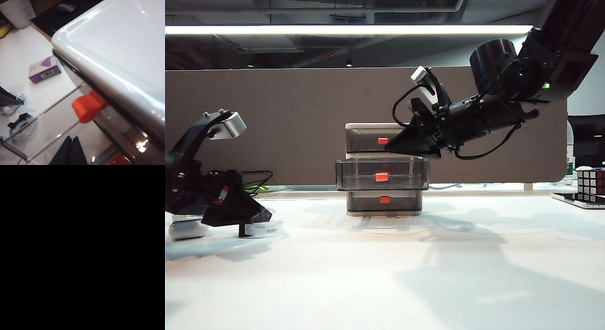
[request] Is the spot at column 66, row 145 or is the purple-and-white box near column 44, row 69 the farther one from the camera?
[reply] the purple-and-white box near column 44, row 69
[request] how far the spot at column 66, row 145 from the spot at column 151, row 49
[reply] approximately 2.7 inches
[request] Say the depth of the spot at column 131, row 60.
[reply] approximately 3.0 inches
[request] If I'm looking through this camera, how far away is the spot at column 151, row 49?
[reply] approximately 3.0 inches
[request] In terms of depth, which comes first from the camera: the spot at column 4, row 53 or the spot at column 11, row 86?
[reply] the spot at column 11, row 86
